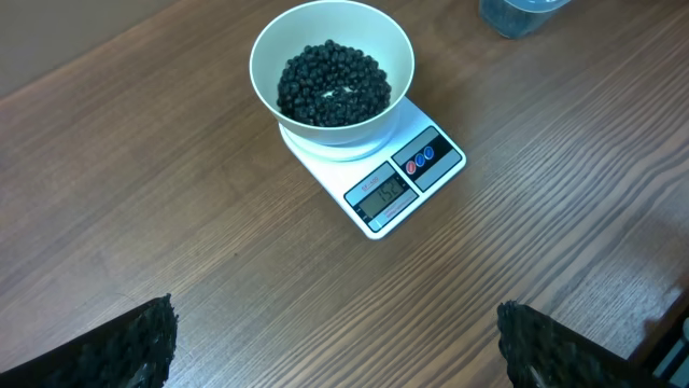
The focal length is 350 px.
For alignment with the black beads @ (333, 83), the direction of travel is left.
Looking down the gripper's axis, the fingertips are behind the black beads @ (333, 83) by 349 mm.
